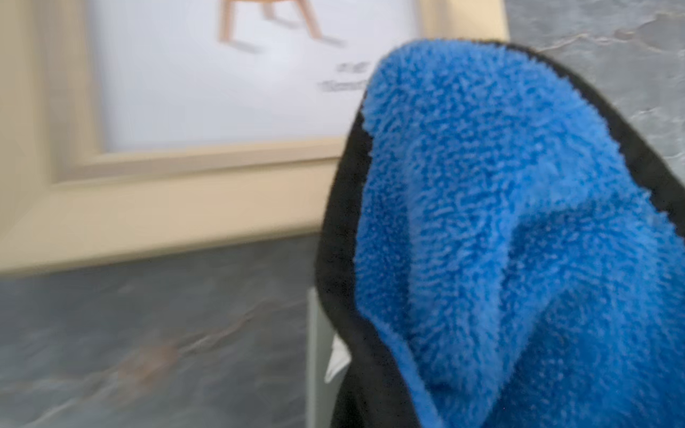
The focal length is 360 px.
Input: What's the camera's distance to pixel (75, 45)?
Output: Somewhere near 10.6 centimeters.
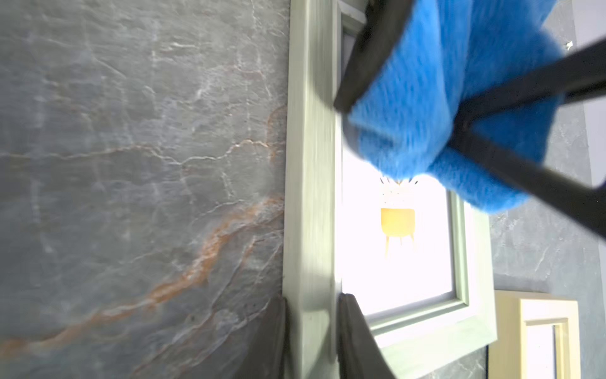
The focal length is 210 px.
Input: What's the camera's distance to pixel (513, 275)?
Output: Somewhere near 20.5 centimeters.
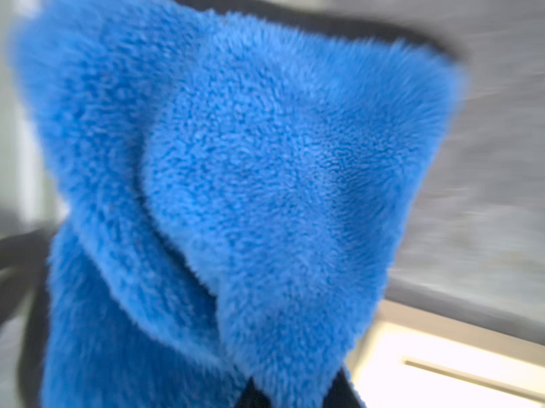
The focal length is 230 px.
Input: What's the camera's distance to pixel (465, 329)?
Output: Somewhere near 12.3 centimeters.
